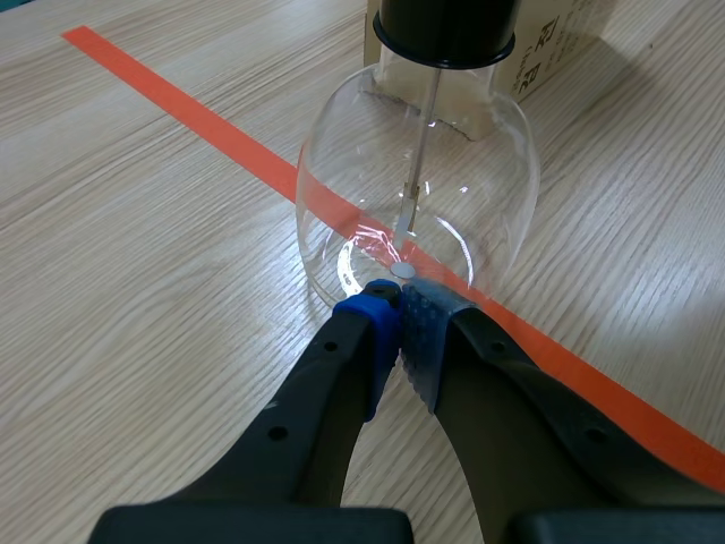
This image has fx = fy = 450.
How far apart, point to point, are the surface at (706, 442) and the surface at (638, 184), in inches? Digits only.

5.8

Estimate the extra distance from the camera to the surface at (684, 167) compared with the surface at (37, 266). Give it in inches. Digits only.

2.2

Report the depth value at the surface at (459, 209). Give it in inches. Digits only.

5.9

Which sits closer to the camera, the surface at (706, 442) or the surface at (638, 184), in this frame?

surface at (706, 442)

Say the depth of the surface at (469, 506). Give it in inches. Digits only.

6.4

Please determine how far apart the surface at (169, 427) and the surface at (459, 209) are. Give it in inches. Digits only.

5.4

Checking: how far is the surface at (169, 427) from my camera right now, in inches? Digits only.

6.9

